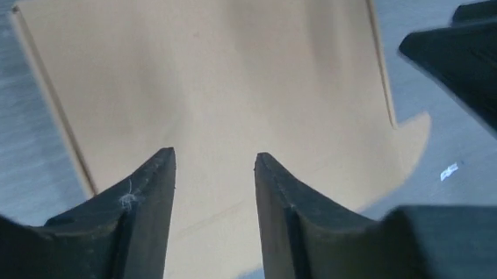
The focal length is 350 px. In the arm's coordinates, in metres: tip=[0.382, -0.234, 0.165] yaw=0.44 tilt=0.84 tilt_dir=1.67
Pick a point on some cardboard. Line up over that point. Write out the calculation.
Cardboard: pixel (226, 55)
Where the gripper would land: (165, 124)
Gap right in the picture ≈ 0.045 m
Gap up in the picture ≈ 0.048 m
Picture right, in the arm's axes = (cos(yaw), sin(yaw)) = (cos(0.44), sin(0.44)) = (0.905, 0.426)
Picture up, in the arm's axes = (-sin(yaw), cos(yaw)) = (-0.426, 0.905)
Move = gap right * picture right + gap up * picture up = 0.045 * (0.905, 0.426) + 0.048 * (-0.426, 0.905) = (0.020, 0.063) m
Target = tip + move = (0.382, -0.234) + (0.020, 0.063) = (0.402, -0.171) m
Length of the move = sqrt(0.020^2 + 0.063^2) = 0.066 m
Lined up already (within 0.02 m)? 0.066 >= 0.02, so no
